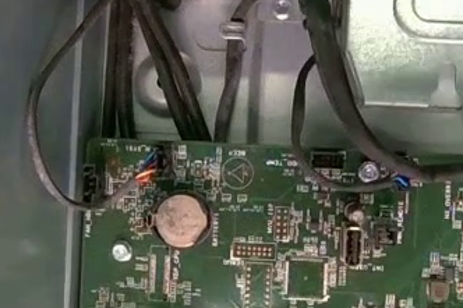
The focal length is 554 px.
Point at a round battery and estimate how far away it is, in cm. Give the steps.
Location: (182, 219)
Endpoints: (161, 198), (201, 238)
Apparent size = √((201 − 161)² + (238 − 198)²) = 57 px
Physical size ≈ 2.2 cm
Distance from the camera = focal length × physical size ÷ apparent size = 554 × 2.2 ÷ 57 = 21.4 cm
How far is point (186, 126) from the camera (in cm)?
22.4
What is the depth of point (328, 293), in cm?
21.3
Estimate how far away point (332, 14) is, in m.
0.147
